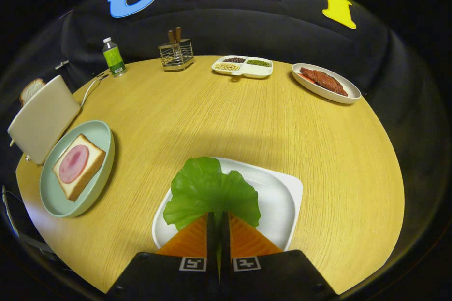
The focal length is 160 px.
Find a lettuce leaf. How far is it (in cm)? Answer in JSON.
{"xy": [208, 190], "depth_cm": 15.8}
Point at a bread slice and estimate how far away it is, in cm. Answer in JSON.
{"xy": [98, 154], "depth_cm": 19.3}
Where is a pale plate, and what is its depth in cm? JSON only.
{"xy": [277, 186], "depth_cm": 17.3}
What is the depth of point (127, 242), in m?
0.14
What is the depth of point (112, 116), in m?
0.30
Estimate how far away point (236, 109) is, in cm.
27.0
